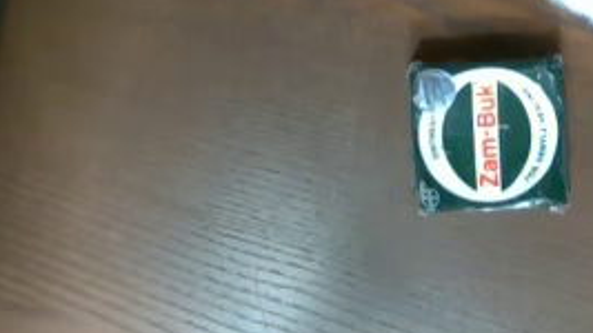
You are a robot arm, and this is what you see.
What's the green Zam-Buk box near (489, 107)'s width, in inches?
2.4 inches
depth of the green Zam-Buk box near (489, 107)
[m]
0.293 meters
